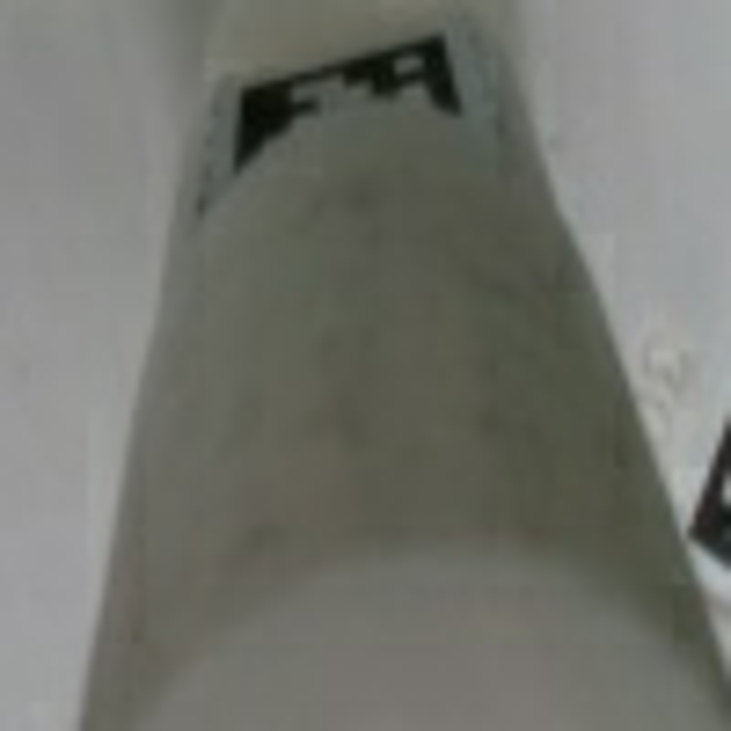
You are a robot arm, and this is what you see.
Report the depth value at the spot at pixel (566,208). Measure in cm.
Roughly 15.0 centimeters.
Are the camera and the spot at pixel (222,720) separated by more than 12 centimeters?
No.
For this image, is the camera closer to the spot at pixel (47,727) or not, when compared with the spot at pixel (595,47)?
No.
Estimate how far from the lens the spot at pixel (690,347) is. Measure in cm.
Roughly 15.4 centimeters.
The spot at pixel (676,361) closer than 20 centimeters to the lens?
Yes.
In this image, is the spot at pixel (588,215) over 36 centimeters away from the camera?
No.
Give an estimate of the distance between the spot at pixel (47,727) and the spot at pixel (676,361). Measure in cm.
Roughly 9.4 centimeters.
